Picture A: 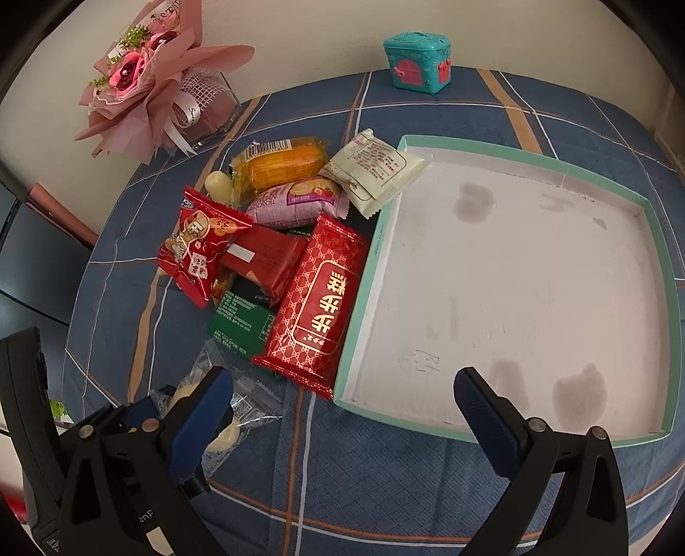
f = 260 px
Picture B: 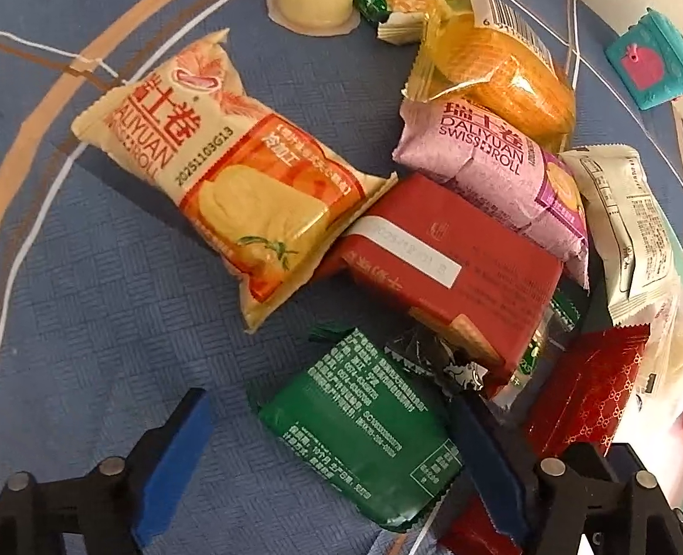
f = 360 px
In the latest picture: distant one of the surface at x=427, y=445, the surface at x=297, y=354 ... surface at x=297, y=354
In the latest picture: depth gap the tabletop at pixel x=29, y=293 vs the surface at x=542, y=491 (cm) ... 4.4
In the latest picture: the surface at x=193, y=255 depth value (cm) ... 12.5
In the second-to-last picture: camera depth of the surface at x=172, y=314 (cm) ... 24.6
